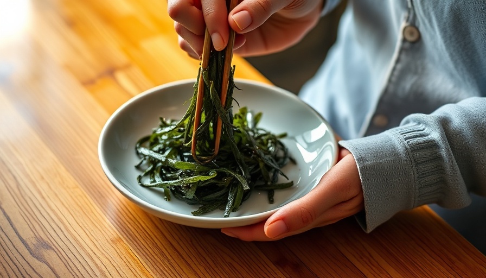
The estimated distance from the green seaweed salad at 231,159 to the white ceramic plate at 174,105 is 9.3 cm.
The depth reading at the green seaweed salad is 61.8 cm.
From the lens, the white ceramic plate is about 67.8 cm away.
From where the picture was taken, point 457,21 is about 63.1 cm away.
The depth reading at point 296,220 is 54.7 cm.
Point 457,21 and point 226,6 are 20.3 cm apart.
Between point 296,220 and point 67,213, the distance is 17.8 cm.
